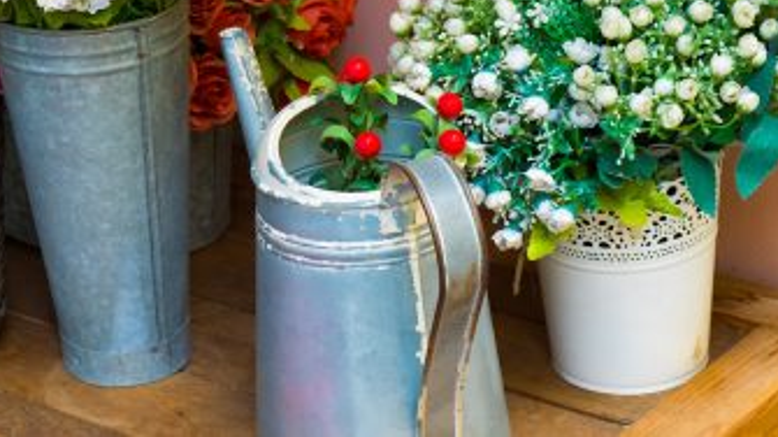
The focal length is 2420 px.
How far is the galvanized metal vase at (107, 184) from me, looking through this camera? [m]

1.76m

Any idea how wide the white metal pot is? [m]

0.13m

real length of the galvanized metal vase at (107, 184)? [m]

0.26m

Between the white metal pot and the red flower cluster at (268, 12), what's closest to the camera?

the white metal pot

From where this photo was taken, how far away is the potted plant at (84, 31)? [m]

1.70m

